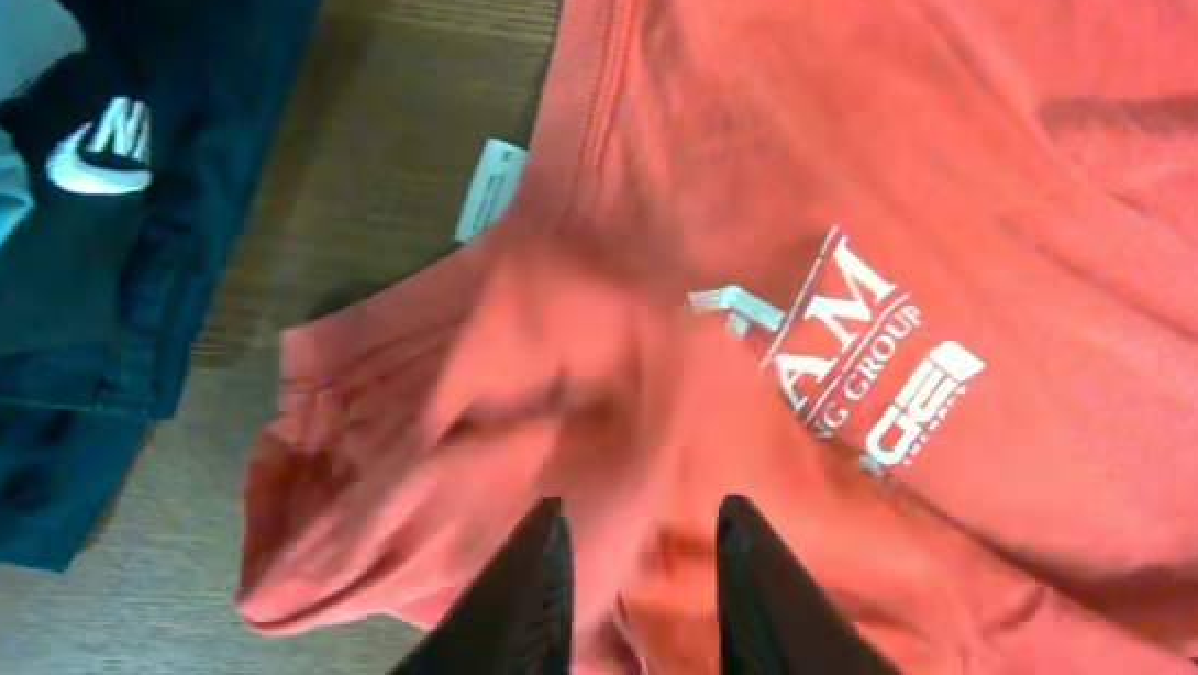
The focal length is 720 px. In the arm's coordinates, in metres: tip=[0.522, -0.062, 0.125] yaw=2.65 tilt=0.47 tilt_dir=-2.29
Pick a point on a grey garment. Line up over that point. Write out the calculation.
Grey garment: pixel (12, 29)
Spot straight below the gripper: (601, 397)
Gap right in the picture ≈ -0.118 m
Gap up in the picture ≈ 0.081 m
Picture right, in the arm's axes = (cos(yaw), sin(yaw)) = (cos(2.65), sin(2.65)) = (-0.882, 0.472)
Picture up, in the arm's axes = (-sin(yaw), cos(yaw)) = (-0.472, -0.882)
Move = gap right × picture right + gap up × picture up = -0.118 × (-0.882, 0.472) + 0.081 × (-0.472, -0.882) = (0.066, -0.127) m
Goal = tip + move = (0.522, -0.062) + (0.066, -0.127) = (0.588, -0.189) m
Distance to move = √(0.066² + (-0.127)²) = 0.143 m
Already lined up (within 0.02 m)? 0.143 ≥ 0.02, so no
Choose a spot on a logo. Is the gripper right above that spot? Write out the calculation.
Logo: pixel (113, 176)
Spot straight below the gripper: (601, 397)
Gap right in the picture ≈ -0.118 m
Gap up in the picture ≈ 0.057 m
Picture right, in the arm's axes = (cos(yaw), sin(yaw)) = (cos(2.65), sin(2.65)) = (-0.882, 0.472)
Picture up, in the arm's axes = (-sin(yaw), cos(yaw)) = (-0.472, -0.882)
Move = gap right × picture right + gap up × picture up = -0.118 × (-0.882, 0.472) + 0.057 × (-0.472, -0.882) = (0.077, -0.106) m
Goal = tip + move = (0.522, -0.062) + (0.077, -0.106) = (0.599, -0.168) m
Distance to move = √(0.077² + (-0.106)²) = 0.131 m
Lined up (within 0.02 m)? 0.131 ≥ 0.02, so no
